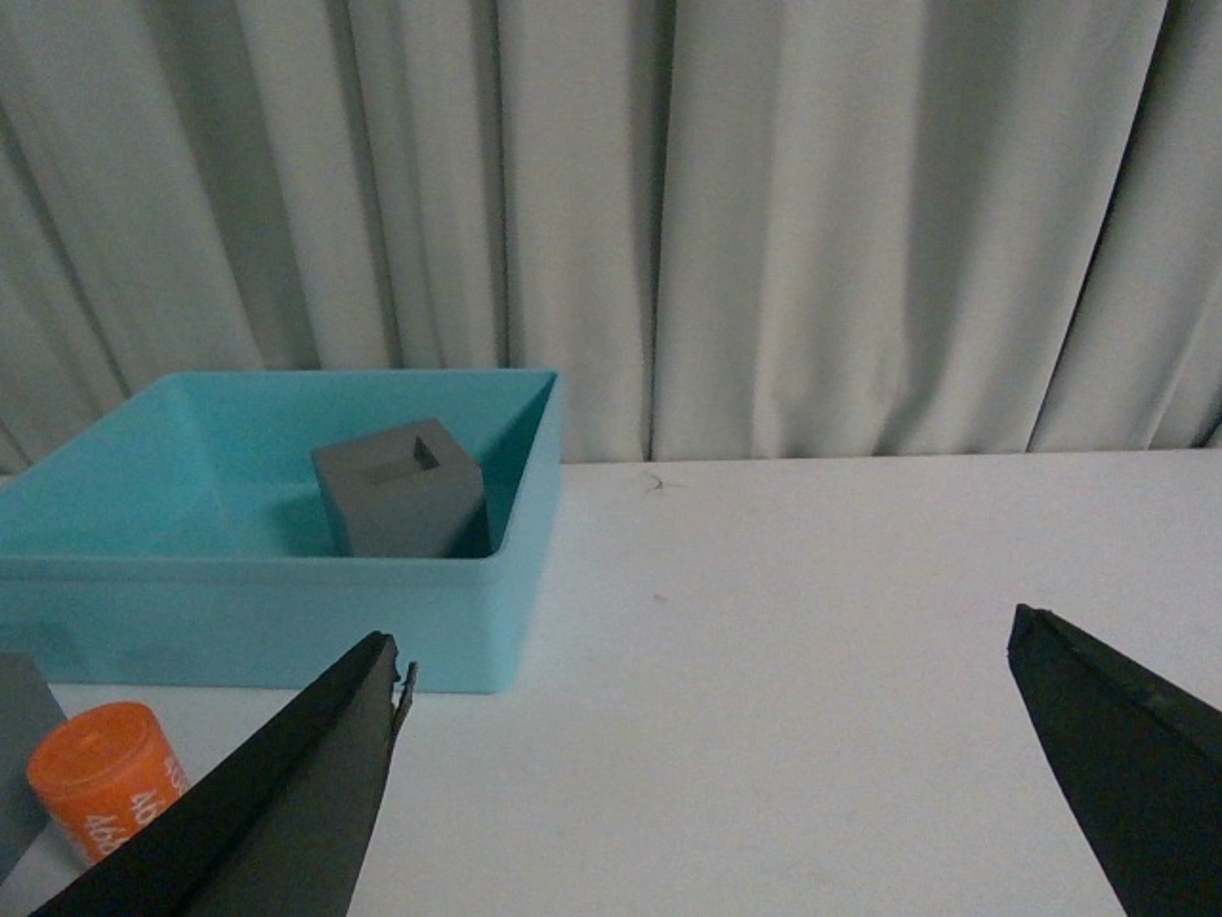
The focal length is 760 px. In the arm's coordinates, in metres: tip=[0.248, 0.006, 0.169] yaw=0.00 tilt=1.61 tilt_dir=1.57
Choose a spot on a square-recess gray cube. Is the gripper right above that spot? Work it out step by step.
Square-recess gray cube: pixel (401, 488)
Going straight down, the gripper lands: below the image
Error right in the image ≈ -0.146 m
Error up in the image ≈ 0.336 m
Image right, in the arm's axes = (cos(yaw), sin(yaw)) = (cos(0.00), sin(0.00)) = (1.000, 0.000)
Image up, in the arm's axes = (-sin(yaw), cos(yaw)) = (0.000, 1.000)
Move = error right · image right + error up · image up = -0.146 · (1.000, 0.000) + 0.336 · (0.000, 1.000) = (-0.146, 0.336) m
New position = tip + move = (0.248, 0.006) + (-0.146, 0.336) = (0.102, 0.342) m
Distance to move = √((-0.146)² + 0.336²) = 0.366 m
Lined up (within 0.02 m)? 0.366 ≥ 0.02, so no
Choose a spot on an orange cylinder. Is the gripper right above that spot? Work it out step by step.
Orange cylinder: pixel (104, 772)
Going straight down, the gripper lands: below the image
Error right in the image ≈ -0.218 m
Error up in the image ≈ 0.131 m
Image right, in the arm's axes = (cos(yaw), sin(yaw)) = (cos(0.00), sin(0.00)) = (1.000, 0.000)
Image up, in the arm's axes = (-sin(yaw), cos(yaw)) = (0.000, 1.000)
Move = error right · image right + error up · image up = -0.218 · (1.000, 0.000) + 0.131 · (0.000, 1.000) = (-0.218, 0.131) m
New position = tip + move = (0.248, 0.006) + (-0.218, 0.131) = (0.030, 0.137) m
Distance to move = √((-0.218)² + 0.131²) = 0.254 m
Lined up (within 0.02 m)? 0.254 ≥ 0.02, so no
